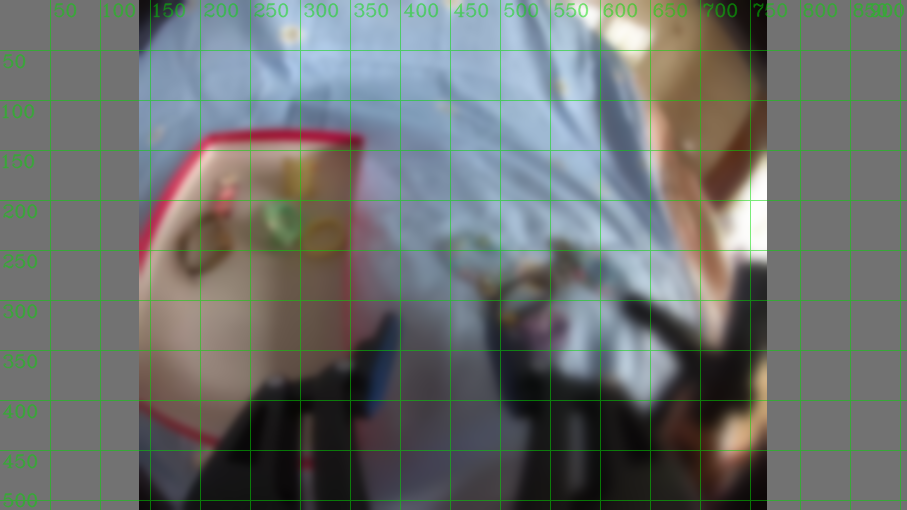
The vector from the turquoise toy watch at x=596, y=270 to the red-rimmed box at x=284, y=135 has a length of 0.39m.
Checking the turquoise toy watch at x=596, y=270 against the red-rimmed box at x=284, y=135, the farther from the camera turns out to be the turquoise toy watch.
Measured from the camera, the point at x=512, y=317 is 0.19m away.
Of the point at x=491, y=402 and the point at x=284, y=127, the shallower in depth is the point at x=491, y=402.
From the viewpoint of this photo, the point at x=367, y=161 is 0.25m away.
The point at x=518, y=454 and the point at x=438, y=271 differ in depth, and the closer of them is the point at x=518, y=454.
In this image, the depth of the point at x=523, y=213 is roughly 0.27m.
